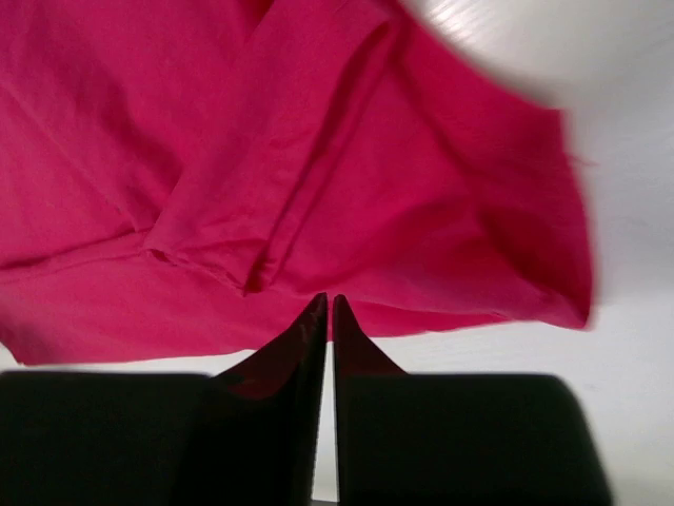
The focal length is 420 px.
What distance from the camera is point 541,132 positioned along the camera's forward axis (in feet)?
0.463

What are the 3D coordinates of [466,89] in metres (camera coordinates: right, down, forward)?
(0.042, -0.056, 0.143)

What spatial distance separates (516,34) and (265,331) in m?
0.207

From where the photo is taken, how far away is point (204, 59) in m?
0.176

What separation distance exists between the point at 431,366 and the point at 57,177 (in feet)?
0.866

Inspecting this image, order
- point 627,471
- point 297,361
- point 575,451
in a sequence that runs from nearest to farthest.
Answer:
point 575,451, point 297,361, point 627,471

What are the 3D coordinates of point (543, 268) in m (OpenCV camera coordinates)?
(0.077, 0.007, 0.161)

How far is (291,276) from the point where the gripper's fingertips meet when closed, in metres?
0.076

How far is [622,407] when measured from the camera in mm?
193

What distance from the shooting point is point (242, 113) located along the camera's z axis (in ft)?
0.599

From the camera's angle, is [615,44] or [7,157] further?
[7,157]

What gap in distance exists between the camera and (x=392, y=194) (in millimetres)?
174

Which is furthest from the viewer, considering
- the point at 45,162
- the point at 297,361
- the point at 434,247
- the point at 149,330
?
the point at 149,330

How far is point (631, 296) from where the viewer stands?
162 mm

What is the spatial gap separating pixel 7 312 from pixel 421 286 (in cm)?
46.9

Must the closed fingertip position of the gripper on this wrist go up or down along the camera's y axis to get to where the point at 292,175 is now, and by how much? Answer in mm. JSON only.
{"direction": "up", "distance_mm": 53}

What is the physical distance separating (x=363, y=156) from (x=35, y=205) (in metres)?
0.264

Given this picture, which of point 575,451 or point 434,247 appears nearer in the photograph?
point 575,451

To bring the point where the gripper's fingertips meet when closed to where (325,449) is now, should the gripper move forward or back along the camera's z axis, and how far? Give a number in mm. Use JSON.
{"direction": "back", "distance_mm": 95}

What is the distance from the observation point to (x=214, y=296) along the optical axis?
0.860 ft

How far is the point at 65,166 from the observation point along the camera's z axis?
258 millimetres

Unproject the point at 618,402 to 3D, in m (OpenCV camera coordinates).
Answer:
(0.128, 0.072, 0.192)

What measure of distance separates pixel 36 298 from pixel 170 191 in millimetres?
261

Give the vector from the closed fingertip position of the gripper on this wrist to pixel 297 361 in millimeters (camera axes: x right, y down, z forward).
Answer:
(-4, 4, -62)

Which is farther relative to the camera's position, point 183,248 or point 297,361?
point 183,248

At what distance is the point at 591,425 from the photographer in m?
0.206

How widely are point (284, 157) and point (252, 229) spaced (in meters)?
0.048
